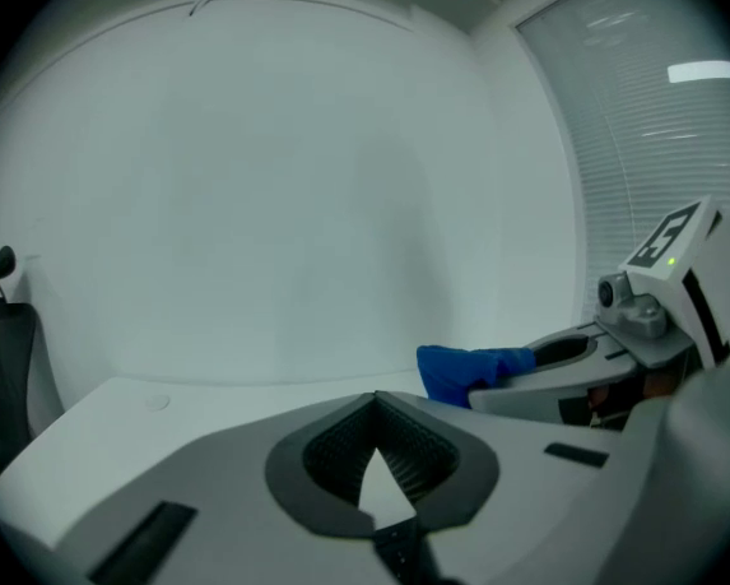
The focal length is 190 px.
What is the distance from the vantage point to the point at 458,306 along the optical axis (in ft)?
1.779

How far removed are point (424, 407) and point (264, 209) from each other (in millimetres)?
423

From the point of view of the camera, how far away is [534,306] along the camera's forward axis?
49.5 centimetres

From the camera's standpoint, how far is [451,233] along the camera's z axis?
1.676 ft

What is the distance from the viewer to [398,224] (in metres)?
0.455

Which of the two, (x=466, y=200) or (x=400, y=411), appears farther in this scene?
(x=466, y=200)

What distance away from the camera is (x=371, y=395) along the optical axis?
0.101 metres

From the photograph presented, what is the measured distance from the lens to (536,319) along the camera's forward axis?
1.590 feet

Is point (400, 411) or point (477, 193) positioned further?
point (477, 193)

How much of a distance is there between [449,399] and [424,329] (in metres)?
0.411

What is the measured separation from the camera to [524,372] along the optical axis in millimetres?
89

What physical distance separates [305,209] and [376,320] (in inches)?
11.69

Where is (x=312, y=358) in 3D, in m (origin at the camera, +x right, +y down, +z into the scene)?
(-0.119, 0.149, 0.415)

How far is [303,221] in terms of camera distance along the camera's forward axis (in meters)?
0.385

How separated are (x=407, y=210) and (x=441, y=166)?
201mm

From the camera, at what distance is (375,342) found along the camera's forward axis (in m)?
0.461

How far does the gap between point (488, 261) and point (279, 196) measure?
2.094ft

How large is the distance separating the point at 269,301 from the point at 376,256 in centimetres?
25.5

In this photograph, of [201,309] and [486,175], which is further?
[486,175]

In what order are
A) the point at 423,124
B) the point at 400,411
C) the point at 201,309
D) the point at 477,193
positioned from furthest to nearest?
the point at 477,193 → the point at 423,124 → the point at 201,309 → the point at 400,411

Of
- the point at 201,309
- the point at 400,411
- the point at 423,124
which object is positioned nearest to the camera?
the point at 400,411

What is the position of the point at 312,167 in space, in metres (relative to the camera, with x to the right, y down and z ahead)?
(-0.116, -0.272, 0.375)

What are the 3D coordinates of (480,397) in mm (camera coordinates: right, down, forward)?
(68, 62, 93)
